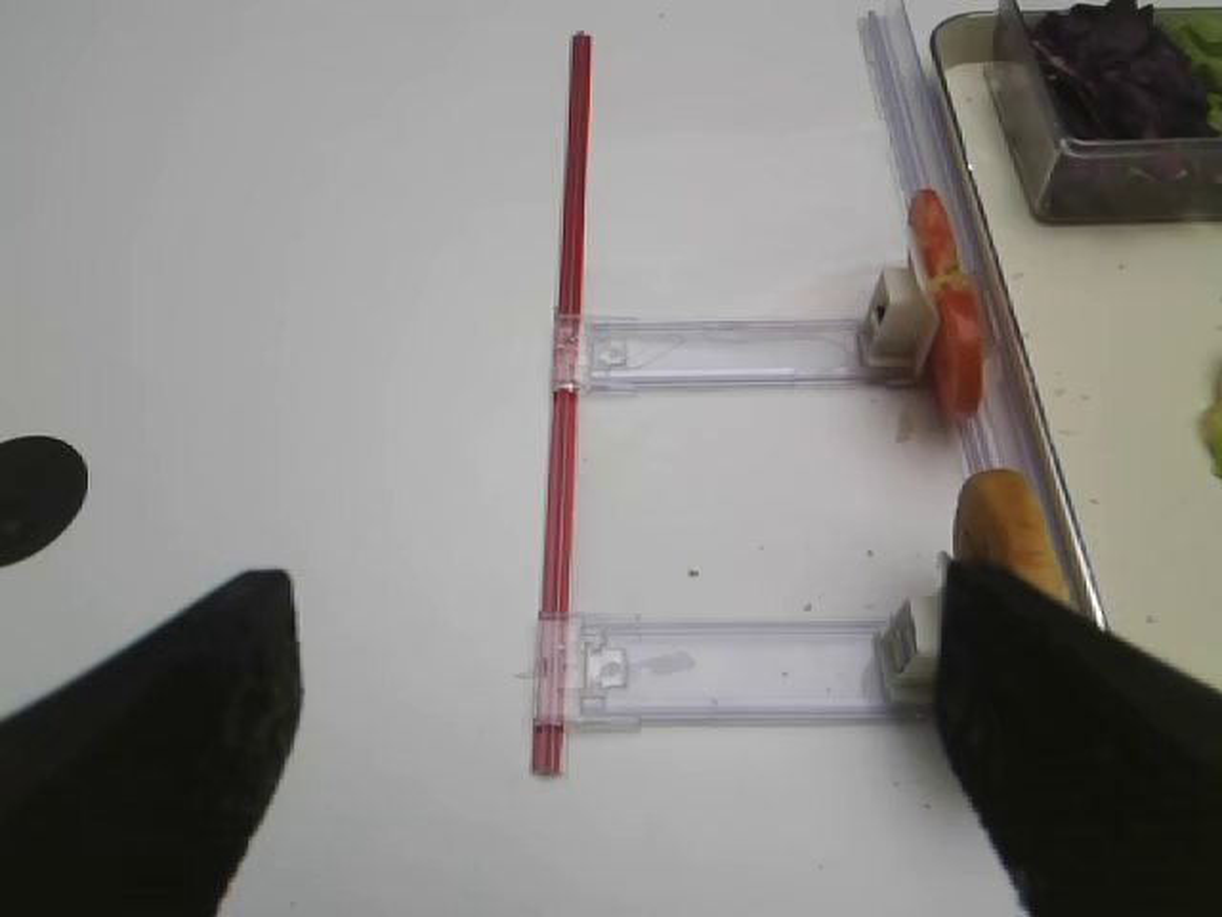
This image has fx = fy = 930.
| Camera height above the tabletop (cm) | 33 |
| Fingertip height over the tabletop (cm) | 21 |
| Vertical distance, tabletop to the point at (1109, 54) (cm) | 2 |
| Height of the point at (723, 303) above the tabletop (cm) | 0 |
